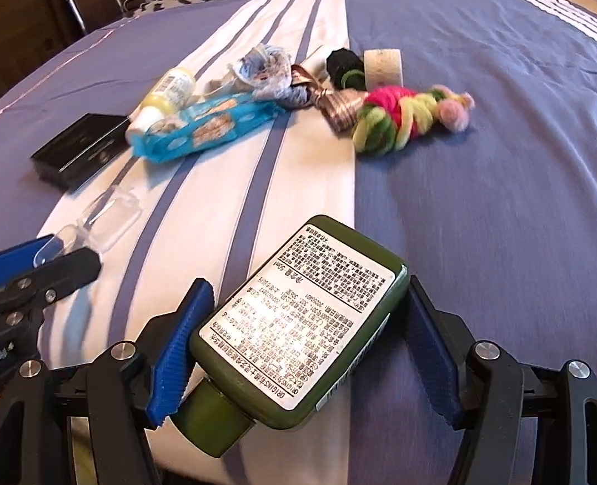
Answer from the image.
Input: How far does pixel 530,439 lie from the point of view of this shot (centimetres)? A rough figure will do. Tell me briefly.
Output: From the viewpoint of this photo, pixel 530,439 is 9 centimetres away.
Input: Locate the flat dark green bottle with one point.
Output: 302,318
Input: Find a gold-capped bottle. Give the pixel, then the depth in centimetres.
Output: There isn't a gold-capped bottle in this view.
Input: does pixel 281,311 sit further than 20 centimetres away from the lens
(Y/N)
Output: N.
